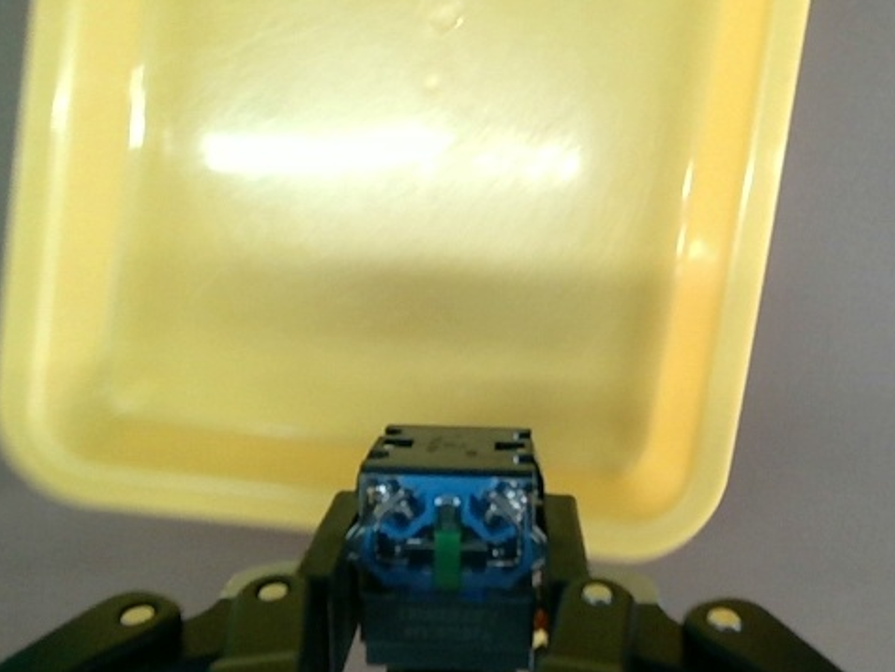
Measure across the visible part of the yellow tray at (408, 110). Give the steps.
Physical size ≈ 26.5 cm
Edge pixels: (23, 118), (775, 195)
Size in the image = sqrt((775 - 23)^2 + (195 - 118)^2) = 756 px
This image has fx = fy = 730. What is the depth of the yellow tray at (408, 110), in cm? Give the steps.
Distance from the camera = focal length * physical size / size in the image = 730 * 26.5 / 756 = 25.6 cm
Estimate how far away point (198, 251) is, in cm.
27.7
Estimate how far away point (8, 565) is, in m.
0.280
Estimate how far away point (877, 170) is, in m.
0.304
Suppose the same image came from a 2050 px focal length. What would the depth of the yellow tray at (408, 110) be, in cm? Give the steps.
Distance from the camera = focal length * physical size / size in the image = 2050 * 26.5 / 756 = 71.9 cm
